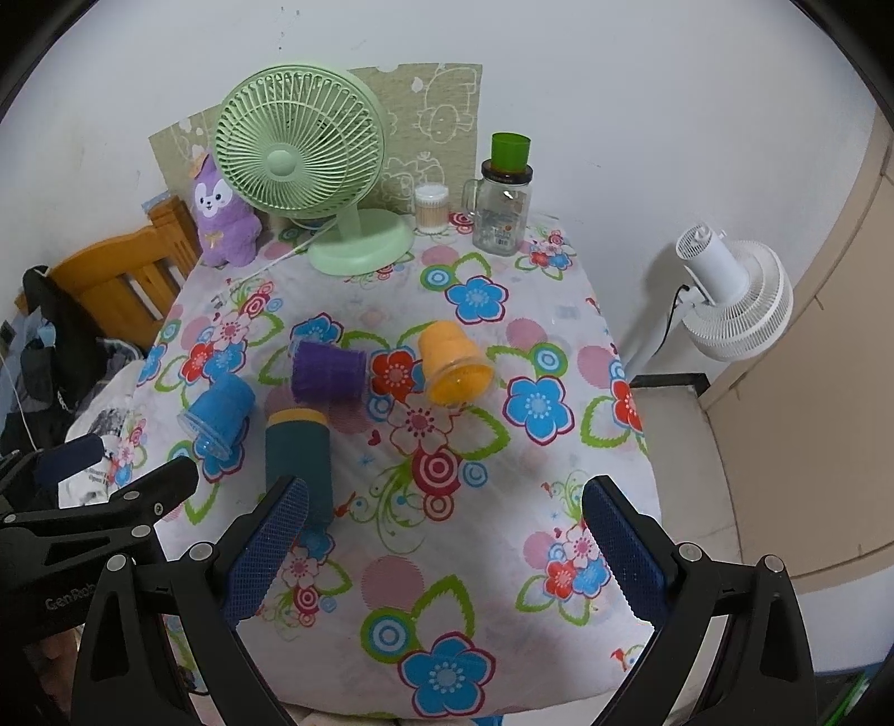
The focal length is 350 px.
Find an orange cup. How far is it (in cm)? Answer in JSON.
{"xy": [457, 371], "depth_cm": 33.1}
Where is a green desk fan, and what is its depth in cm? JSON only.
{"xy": [299, 134], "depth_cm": 26.1}
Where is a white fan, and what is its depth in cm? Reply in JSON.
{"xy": [733, 313], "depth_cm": 48.5}
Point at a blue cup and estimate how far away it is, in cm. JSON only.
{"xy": [218, 412], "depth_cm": 30.7}
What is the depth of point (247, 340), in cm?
42.7
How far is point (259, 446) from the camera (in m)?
0.346
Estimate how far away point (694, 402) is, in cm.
118.3
